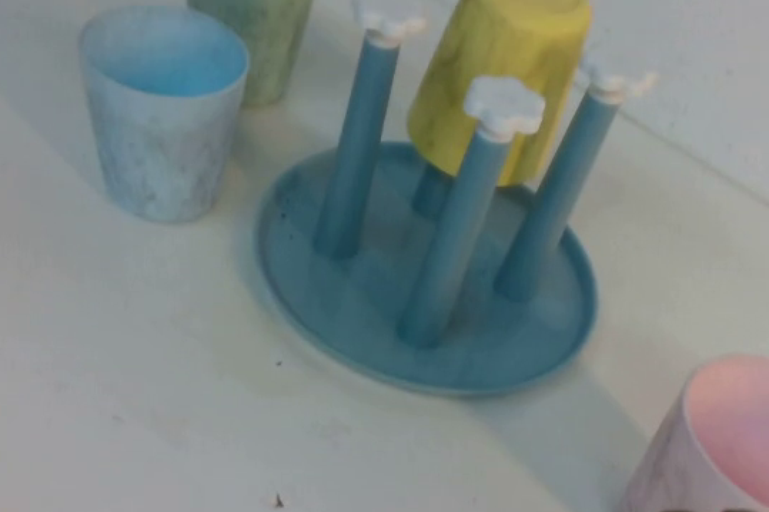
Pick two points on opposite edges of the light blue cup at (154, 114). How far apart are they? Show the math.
True size ≈ 6.7 cm
Edges: (92, 114), (237, 114)
Size in pixels = 237 - 92 = 145 px
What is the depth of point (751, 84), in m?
0.566
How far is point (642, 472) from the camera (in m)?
0.362
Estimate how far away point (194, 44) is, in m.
0.438
